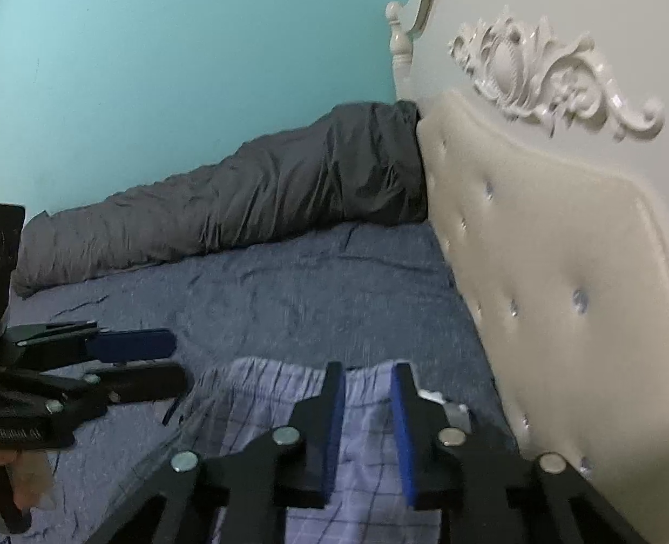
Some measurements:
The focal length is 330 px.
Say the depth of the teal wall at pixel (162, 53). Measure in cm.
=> Estimated at 82.2 centimeters.
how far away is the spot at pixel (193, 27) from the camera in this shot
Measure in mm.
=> 781 millimeters or so.
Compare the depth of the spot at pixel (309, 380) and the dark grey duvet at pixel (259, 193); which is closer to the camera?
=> The spot at pixel (309, 380) is closer.
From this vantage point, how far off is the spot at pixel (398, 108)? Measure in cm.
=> The spot at pixel (398, 108) sits about 72.5 centimeters away.
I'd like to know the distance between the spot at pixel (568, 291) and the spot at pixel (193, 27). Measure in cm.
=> 117.9 centimeters
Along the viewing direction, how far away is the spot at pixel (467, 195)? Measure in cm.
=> Around 43.0 centimeters.
